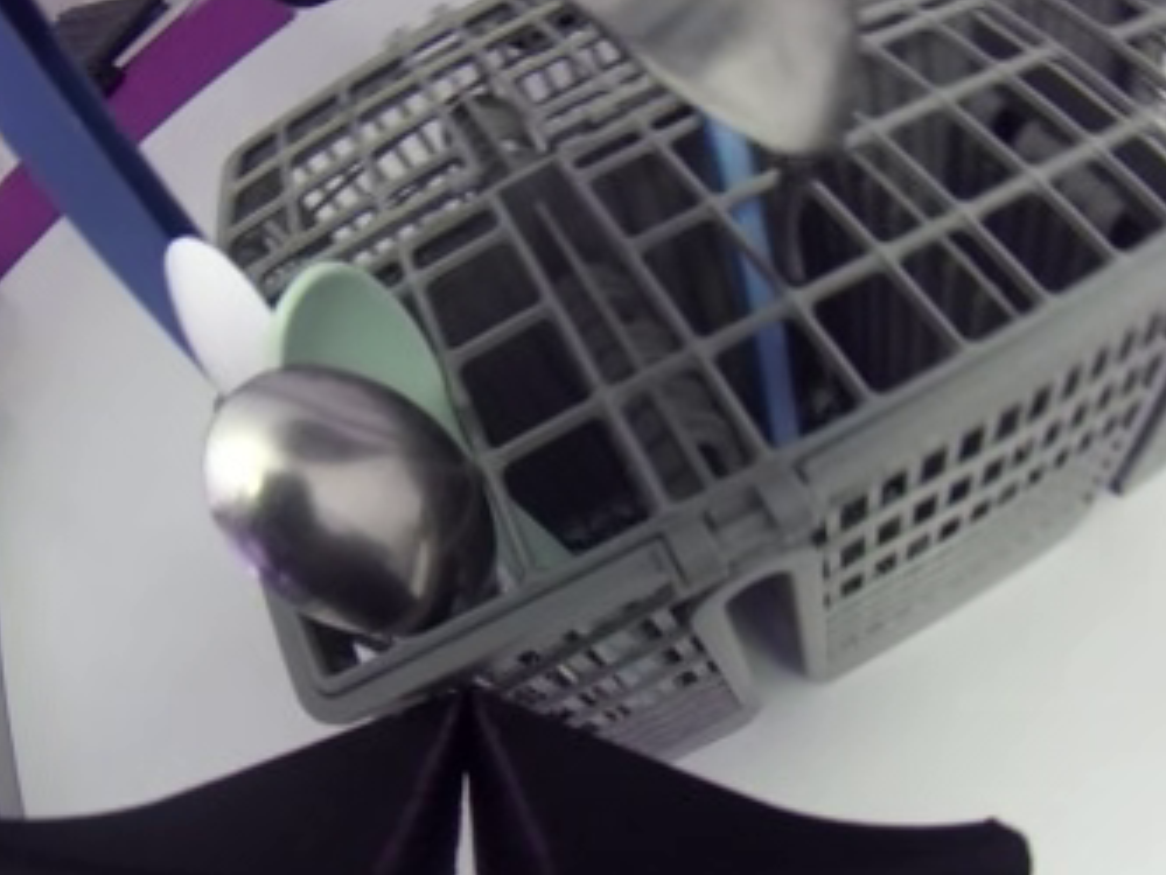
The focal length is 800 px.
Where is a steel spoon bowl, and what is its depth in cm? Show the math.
Pixel: (341, 481)
Edges: (234, 388), (454, 608)
Apparent span = sqrt((454 - 234)**2 + (608 - 388)**2) = 311 px
Physical span ~ 3.8 cm
Distance = focal length * physical span / apparent span = 800 * 3.8 / 311 = 9.8 cm
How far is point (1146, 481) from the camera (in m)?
0.159
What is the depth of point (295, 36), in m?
0.502
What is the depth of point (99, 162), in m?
0.092
